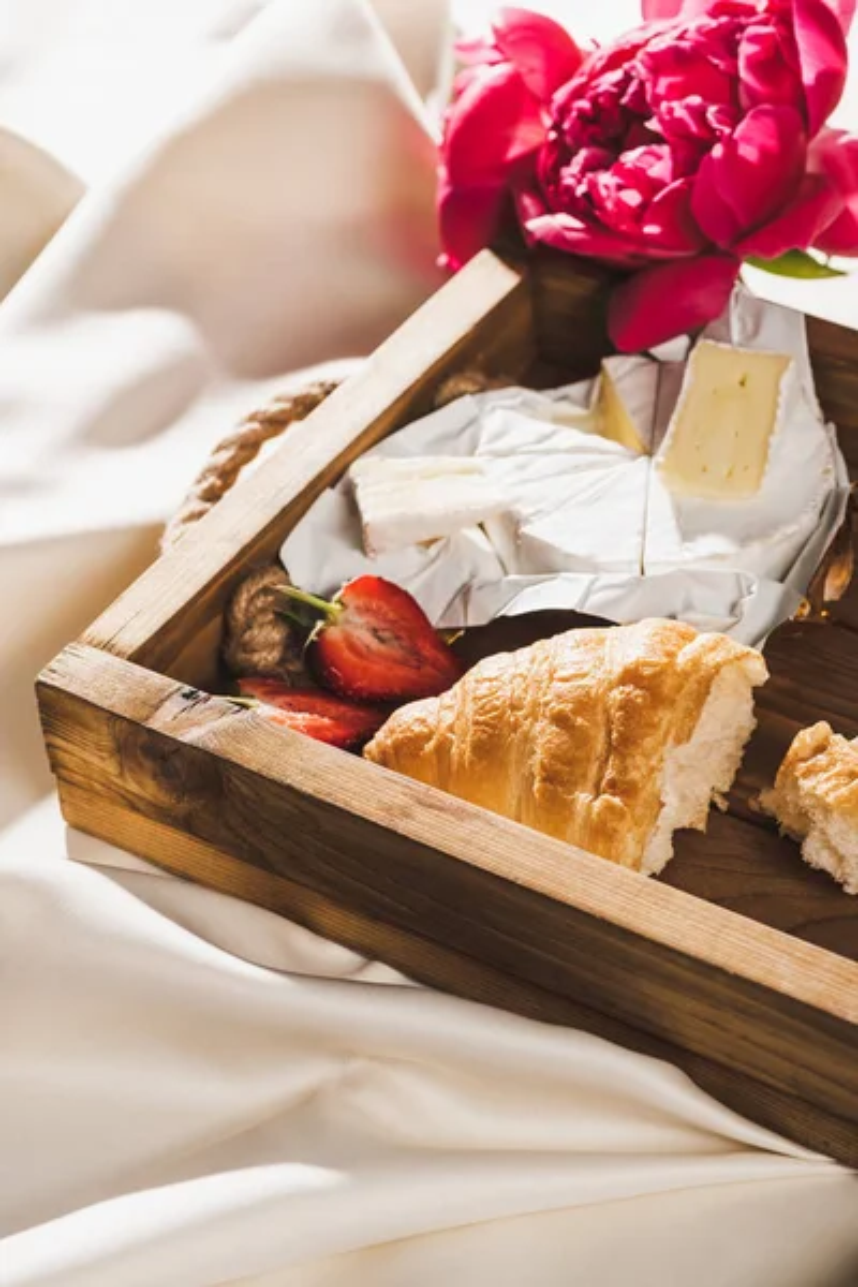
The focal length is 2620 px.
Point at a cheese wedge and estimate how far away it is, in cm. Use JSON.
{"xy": [723, 421], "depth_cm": 70.8}
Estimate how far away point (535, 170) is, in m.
0.761
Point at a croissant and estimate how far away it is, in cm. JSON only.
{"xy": [588, 736], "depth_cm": 61.1}
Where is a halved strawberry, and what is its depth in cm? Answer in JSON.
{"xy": [378, 644], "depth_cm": 66.1}
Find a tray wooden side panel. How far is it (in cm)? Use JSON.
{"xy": [320, 457], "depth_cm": 68.6}
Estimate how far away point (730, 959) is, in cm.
56.2
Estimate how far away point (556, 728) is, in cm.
61.0
